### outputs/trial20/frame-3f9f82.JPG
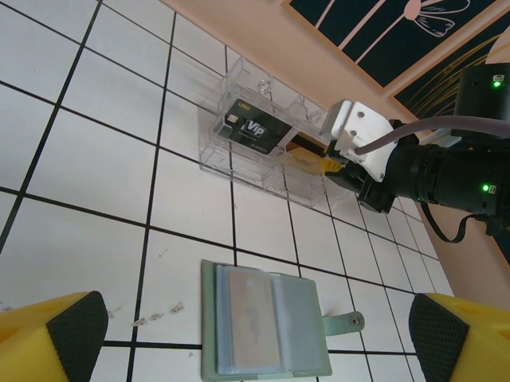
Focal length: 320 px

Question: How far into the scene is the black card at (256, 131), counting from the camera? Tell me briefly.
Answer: Around 39.8 cm.

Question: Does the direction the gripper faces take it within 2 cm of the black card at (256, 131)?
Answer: no

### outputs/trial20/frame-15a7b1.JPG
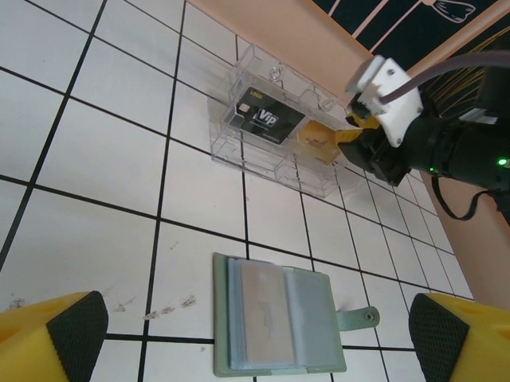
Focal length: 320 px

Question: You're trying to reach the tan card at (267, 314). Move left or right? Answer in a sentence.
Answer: I'd say right.

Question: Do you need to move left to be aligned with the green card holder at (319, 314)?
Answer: no

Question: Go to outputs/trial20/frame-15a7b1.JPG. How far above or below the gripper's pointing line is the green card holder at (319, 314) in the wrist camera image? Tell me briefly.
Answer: Around 19.7 cm down, I think.

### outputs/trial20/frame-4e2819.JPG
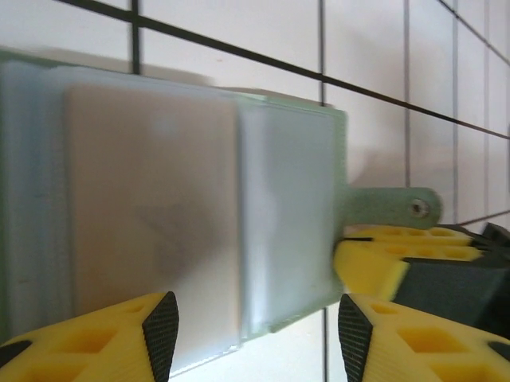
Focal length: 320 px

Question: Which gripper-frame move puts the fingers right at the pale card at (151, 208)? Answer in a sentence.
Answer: You'd move 3.4 cm left, 2.3 cm up and 1.9 cm forward.

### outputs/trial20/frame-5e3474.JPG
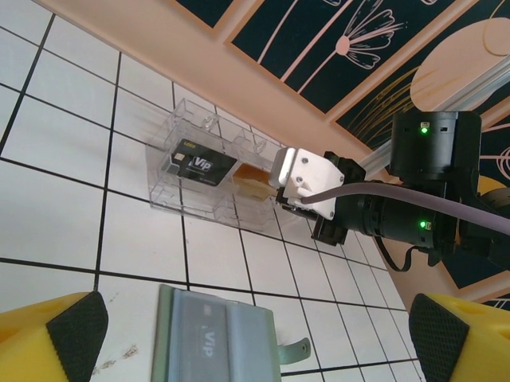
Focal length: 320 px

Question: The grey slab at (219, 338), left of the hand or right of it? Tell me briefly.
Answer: left

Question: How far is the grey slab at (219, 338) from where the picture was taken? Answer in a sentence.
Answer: The grey slab at (219, 338) sits about 33.0 cm away.

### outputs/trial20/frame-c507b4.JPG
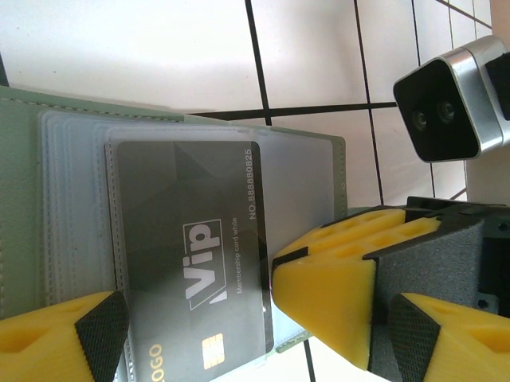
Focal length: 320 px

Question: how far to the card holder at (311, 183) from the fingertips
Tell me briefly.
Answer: My estimate: 8.1 cm.

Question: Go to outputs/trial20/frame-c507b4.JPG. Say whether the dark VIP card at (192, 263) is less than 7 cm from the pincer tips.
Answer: yes

